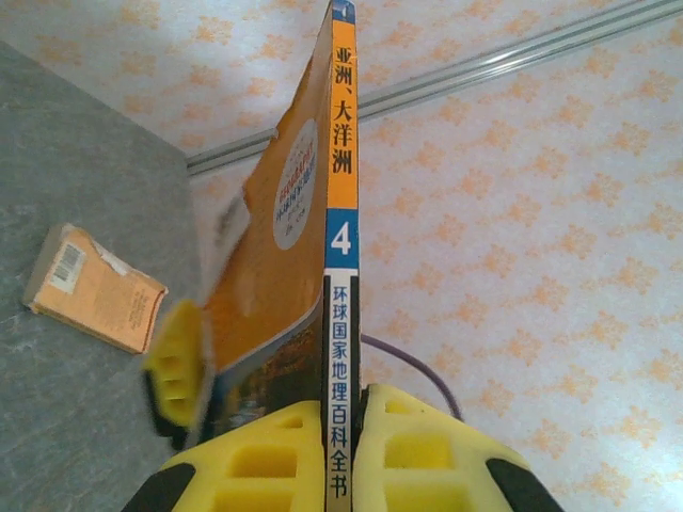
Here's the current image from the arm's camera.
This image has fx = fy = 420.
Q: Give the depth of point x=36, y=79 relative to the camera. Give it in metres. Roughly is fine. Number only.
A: 0.54
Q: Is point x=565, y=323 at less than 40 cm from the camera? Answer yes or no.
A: No
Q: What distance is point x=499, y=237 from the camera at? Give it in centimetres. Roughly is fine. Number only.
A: 70
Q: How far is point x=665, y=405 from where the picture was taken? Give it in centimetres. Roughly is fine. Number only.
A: 61
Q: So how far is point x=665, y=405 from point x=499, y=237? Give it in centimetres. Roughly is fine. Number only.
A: 34
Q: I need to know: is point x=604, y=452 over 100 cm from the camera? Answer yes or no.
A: No
